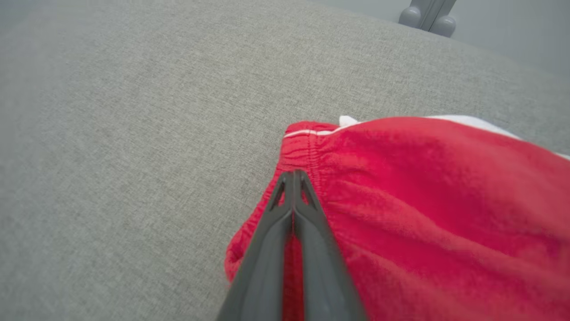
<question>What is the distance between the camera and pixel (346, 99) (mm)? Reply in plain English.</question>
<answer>Measured from the camera, pixel (346, 99) is 160 millimetres away.</answer>
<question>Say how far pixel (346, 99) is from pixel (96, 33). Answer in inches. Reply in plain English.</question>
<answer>The segment joining pixel (346, 99) and pixel (96, 33) has a length of 10.6 inches.</answer>
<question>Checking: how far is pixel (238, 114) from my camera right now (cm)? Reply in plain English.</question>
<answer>The depth of pixel (238, 114) is 15.9 centimetres.</answer>
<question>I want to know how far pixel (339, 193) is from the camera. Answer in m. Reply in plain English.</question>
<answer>The z-distance from the camera to pixel (339, 193) is 0.125 metres.</answer>
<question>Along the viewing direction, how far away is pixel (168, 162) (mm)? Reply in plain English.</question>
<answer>Pixel (168, 162) appears at a camera distance of 146 millimetres.</answer>
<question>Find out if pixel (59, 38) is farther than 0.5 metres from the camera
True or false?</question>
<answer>False</answer>
